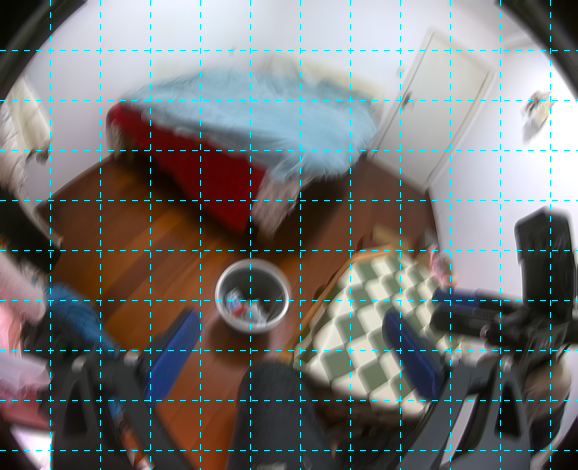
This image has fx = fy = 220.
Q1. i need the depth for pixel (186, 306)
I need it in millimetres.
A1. about 866 mm

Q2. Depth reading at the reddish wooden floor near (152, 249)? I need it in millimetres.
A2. about 972 mm

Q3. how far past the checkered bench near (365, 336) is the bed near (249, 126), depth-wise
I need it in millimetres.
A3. about 250 mm

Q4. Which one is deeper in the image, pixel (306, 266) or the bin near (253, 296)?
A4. pixel (306, 266)

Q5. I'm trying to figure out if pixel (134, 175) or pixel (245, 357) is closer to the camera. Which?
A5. pixel (245, 357)

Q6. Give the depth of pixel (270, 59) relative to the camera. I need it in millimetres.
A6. about 2153 mm

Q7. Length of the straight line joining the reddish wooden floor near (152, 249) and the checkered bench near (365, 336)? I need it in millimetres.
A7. about 1033 mm

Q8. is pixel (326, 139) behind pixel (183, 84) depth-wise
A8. no

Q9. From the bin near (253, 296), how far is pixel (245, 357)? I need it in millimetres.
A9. about 256 mm

